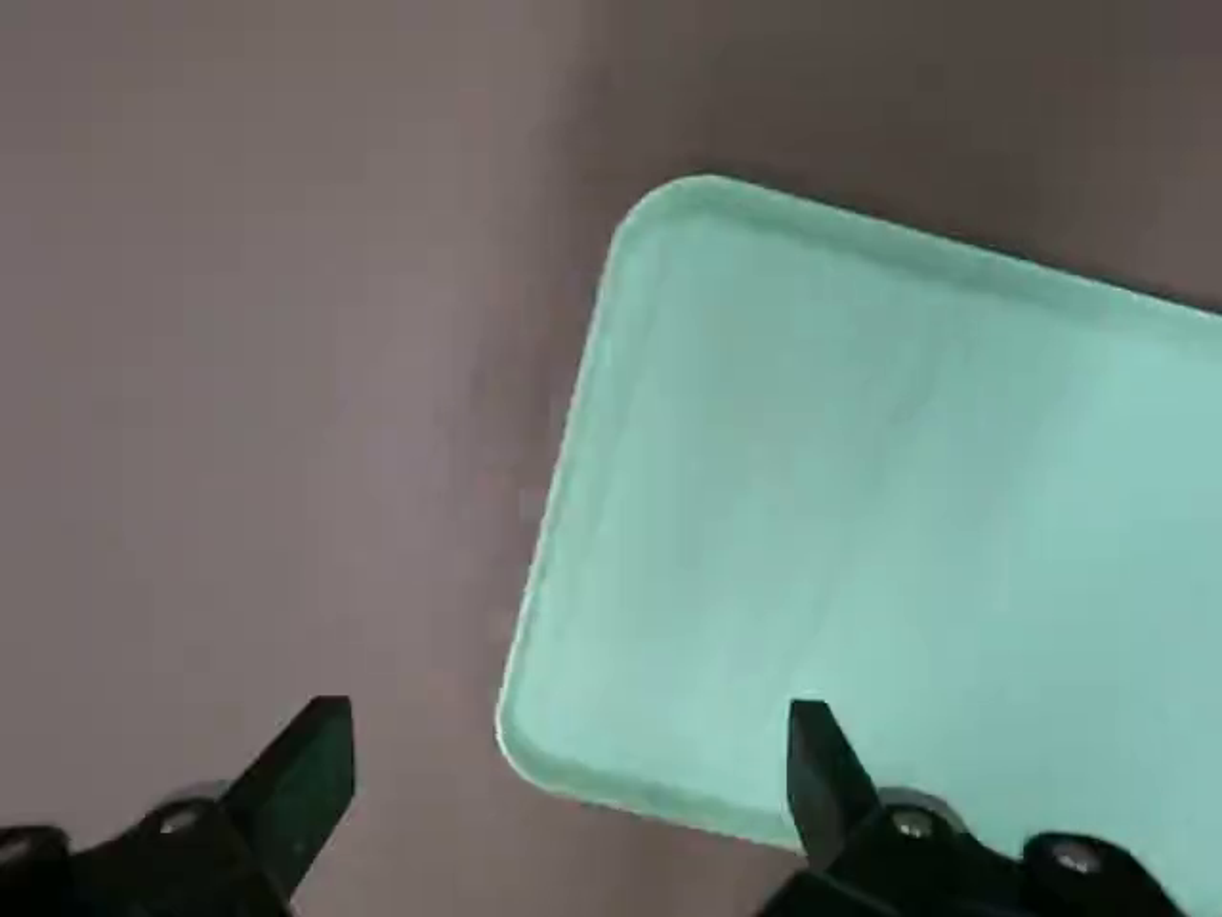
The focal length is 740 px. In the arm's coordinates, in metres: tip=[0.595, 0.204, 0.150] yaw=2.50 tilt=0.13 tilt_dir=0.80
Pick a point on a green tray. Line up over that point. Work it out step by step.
Green tray: pixel (877, 572)
Spot straight below the gripper: (605, 503)
Offset right in the picture: about 0.110 m
Offset up in the picture: about -0.029 m
Picture right, in the arm's axes = (cos(yaw), sin(yaw)) = (cos(2.50), sin(2.50)) = (-0.801, 0.598)
Picture up, in the arm's axes = (-sin(yaw), cos(yaw)) = (-0.598, -0.801)
Move = offset right * picture right + offset up * picture up = 0.110 * (-0.801, 0.598) + (-0.029) * (-0.598, -0.801) = (-0.071, 0.089) m
New position = tip + move = (0.595, 0.204) + (-0.071, 0.089) = (0.524, 0.293) m
Distance to move = sqrt((-0.071)^2 + 0.089^2) = 0.114 m
Lined up before the move (within 0.02 m)? 0.114 >= 0.02, so no
